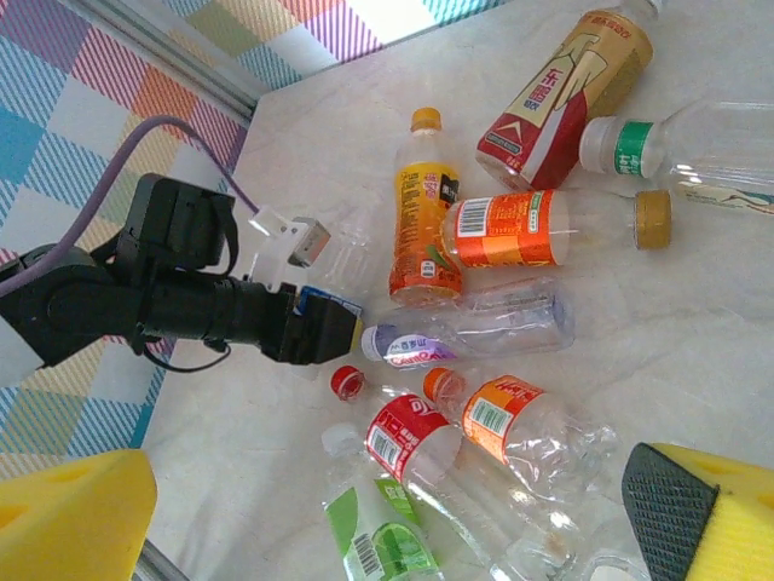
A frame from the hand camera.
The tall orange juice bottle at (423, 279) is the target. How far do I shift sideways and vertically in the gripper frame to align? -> In gripper coordinates, pointing the fingers straight at the tall orange juice bottle at (423, 279) calls for a shift of 3.2 cm right and 9.1 cm down.
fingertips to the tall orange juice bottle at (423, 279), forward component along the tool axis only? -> The tall orange juice bottle at (423, 279) is 28.9 cm ahead.
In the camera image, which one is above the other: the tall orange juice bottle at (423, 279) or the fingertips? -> In the camera image, the tall orange juice bottle at (423, 279) is above the fingertips.
